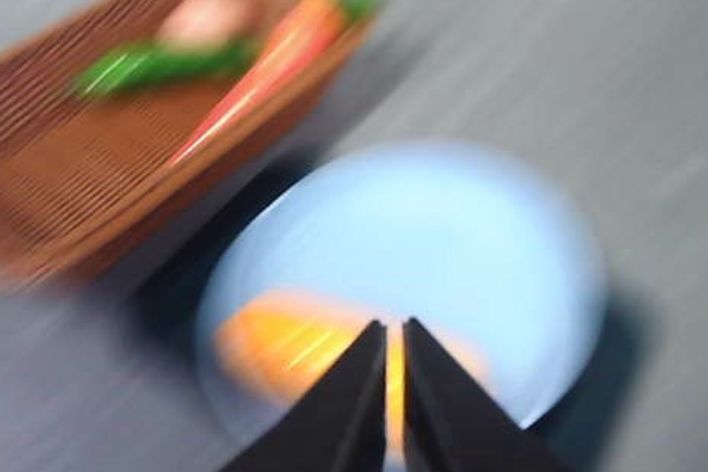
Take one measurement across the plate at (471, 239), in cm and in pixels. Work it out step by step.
Physical size ≈ 24.3 cm
Edges: (205, 298), (600, 277)
Size in the image = √((600 − 205)² + (298 − 277)²) = 396 px
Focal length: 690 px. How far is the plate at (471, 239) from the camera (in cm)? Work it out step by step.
Distance from the camera = focal length × physical size / size in the image = 690 × 24.3 / 396 = 42.3 cm
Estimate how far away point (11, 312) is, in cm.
41.2
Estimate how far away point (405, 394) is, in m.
0.10
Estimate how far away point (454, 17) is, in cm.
66.2
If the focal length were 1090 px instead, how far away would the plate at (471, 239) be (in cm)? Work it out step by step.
Distance from the camera = focal length × physical size / size in the image = 1090 × 24.3 / 396 = 66.9 cm
